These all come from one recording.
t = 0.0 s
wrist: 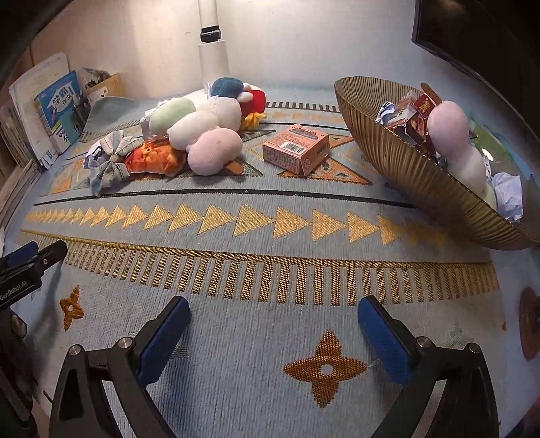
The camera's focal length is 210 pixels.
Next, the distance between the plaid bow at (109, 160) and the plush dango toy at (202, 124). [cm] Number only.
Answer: 11.5
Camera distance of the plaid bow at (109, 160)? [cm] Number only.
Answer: 16.6
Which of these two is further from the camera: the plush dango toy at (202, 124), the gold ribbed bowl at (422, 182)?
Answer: plush dango toy
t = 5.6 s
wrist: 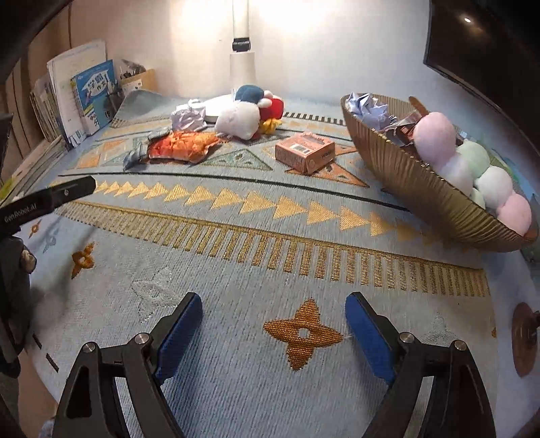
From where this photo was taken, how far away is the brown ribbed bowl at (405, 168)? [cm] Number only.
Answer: 10.7
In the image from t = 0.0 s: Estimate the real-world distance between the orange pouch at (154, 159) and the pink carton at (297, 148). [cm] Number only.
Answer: 13.9
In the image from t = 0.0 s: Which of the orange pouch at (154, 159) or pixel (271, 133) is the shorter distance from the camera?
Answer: orange pouch at (154, 159)
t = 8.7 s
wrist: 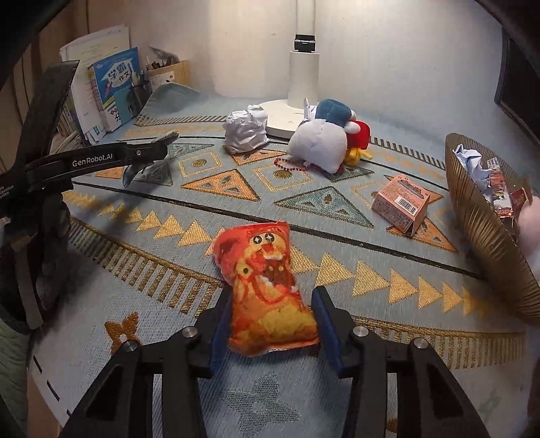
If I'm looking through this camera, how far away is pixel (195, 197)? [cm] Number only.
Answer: 18.5
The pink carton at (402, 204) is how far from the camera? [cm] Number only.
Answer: 15.1
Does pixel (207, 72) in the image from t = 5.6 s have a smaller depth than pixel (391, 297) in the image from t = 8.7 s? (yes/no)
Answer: No
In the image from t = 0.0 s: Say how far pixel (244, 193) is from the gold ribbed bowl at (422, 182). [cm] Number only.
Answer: 13.0
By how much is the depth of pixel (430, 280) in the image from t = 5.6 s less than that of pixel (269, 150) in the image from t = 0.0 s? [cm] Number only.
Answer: 4.8
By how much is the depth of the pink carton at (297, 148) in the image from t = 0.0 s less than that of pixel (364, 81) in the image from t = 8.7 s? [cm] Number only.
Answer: 10.7
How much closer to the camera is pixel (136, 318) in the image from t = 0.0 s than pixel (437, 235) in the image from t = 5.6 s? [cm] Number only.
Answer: 4.7
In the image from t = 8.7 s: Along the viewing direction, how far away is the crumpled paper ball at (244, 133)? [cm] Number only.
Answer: 20.7
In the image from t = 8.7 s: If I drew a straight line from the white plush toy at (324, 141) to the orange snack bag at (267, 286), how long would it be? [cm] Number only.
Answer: 14.9
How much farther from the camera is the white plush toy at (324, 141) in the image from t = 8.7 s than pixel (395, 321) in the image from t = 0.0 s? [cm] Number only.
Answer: 10.2
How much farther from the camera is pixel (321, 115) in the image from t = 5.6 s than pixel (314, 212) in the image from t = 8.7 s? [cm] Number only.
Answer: 14.7
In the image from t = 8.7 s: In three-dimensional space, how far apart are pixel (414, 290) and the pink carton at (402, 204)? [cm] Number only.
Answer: 7.3
